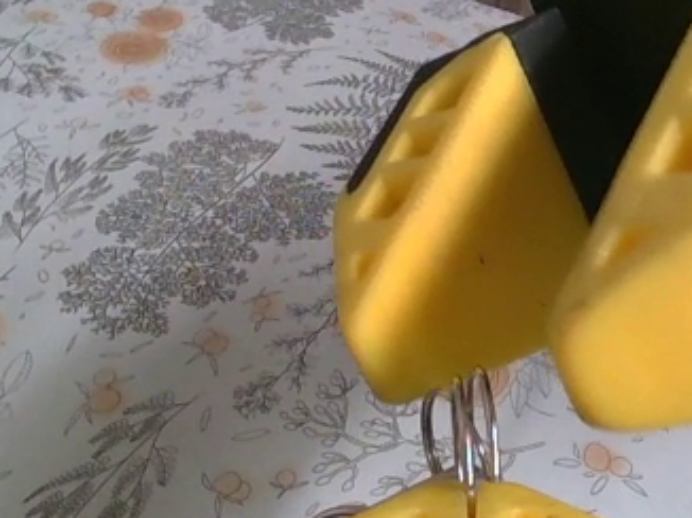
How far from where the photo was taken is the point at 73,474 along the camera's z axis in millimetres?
305

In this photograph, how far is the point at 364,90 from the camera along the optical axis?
1.682 feet

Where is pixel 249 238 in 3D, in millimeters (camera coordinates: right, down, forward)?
(-45, -10, 403)

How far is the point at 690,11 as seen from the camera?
0.432 feet

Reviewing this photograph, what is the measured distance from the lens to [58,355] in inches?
13.52

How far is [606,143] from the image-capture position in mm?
152

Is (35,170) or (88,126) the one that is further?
(88,126)

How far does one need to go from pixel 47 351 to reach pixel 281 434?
0.10 m

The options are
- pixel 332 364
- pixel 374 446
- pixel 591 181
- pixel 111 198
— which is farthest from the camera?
pixel 111 198

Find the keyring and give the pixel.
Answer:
[465, 442]

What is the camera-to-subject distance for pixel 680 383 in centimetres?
8.3

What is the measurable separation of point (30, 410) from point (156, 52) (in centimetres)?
27.3

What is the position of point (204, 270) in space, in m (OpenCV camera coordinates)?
(-0.062, 0.005, 0.385)

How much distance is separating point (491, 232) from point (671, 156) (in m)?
0.04

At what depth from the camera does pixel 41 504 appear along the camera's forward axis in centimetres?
29.7

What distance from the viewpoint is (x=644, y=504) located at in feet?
1.00

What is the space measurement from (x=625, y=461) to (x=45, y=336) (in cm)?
23.7
